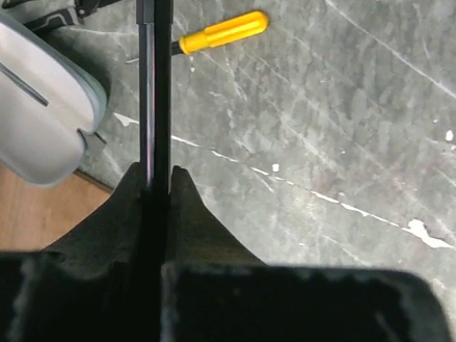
How far must I translate sideways so my jaws align with the pale grey-green oval hinged case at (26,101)? Report lengths in cm.
Left by 17.2 centimetres.
What's the distance from my viewpoint to the wooden board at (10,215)? Report lengths in cm.
52.0 centimetres.
If I'm looking through this camera, how far away is the pale grey-green oval hinged case? Report lengths in cm.
50.5 centimetres.
Figure out whether the wooden board lies left or right of the hand.
Left.
